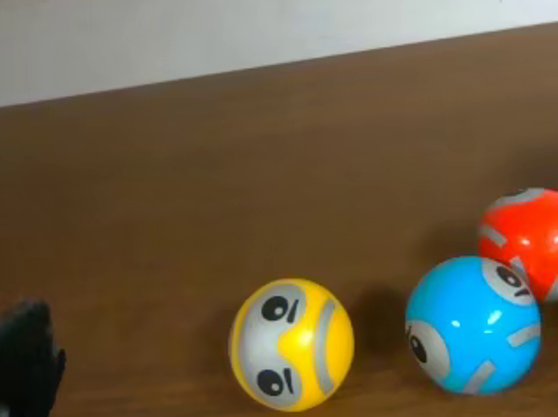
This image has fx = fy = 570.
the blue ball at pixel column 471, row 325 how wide Probably around 2 in.
